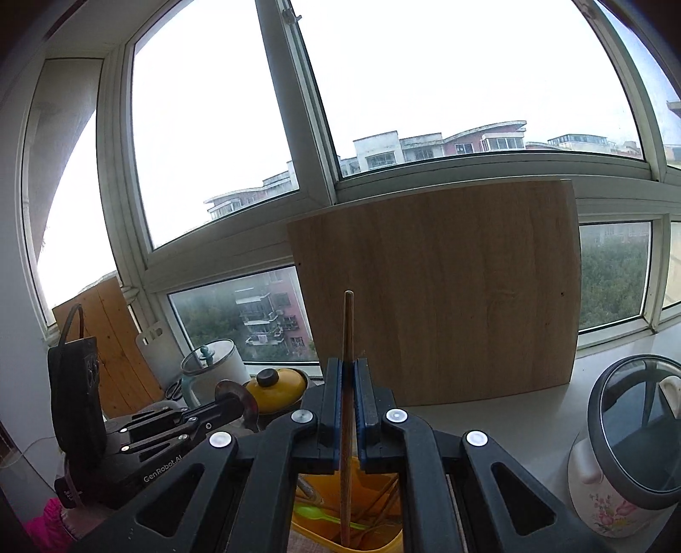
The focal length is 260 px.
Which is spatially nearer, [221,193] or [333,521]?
[333,521]

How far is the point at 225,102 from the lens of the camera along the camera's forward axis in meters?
0.478

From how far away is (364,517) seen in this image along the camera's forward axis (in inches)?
9.68

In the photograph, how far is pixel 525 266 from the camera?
14.69 inches

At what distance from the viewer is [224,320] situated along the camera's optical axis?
76.1 centimetres

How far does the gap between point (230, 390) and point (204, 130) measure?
0.670 m

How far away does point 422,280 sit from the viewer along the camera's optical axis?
0.438m

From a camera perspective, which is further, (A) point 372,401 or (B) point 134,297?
(B) point 134,297

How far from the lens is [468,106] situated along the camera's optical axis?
1.284 feet

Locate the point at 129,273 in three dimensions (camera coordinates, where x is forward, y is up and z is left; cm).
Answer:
(69.0, 8.1, 74.8)

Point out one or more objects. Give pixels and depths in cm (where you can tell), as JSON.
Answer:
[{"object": "long wooden stick", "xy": [348, 328]}, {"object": "yellow container", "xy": [311, 481], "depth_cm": 27.1}]

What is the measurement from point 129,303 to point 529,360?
1145mm

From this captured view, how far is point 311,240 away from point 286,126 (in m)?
0.246

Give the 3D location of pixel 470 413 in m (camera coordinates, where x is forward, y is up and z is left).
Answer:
(0.438, -0.232, -0.254)

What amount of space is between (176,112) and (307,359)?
2.792ft

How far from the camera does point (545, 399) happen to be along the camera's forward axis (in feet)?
1.257

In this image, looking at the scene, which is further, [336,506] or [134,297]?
[134,297]

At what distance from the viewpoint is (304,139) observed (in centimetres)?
43.9
